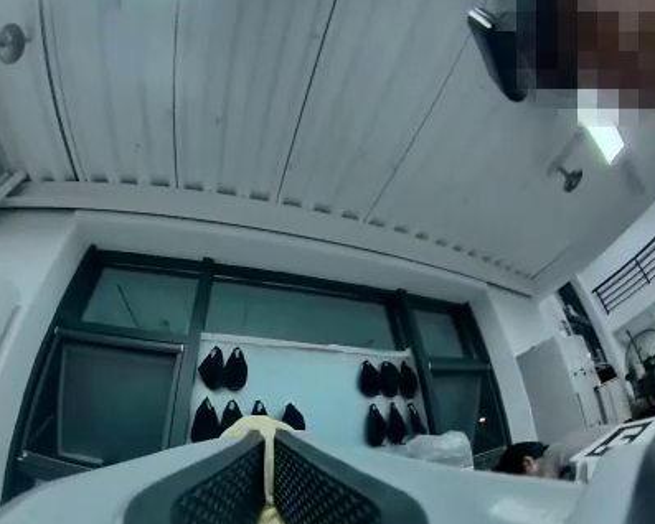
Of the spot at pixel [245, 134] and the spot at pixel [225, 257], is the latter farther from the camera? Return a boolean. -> True
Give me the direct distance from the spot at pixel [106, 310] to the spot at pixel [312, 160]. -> About 1.79m.
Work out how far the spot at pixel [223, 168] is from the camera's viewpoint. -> About 1.56m.
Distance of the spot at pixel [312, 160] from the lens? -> About 1.65m.
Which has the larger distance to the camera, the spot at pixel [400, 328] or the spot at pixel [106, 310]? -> The spot at pixel [400, 328].
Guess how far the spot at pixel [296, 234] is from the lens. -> About 1.81m.
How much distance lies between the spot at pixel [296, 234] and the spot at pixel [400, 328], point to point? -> About 1.21m.
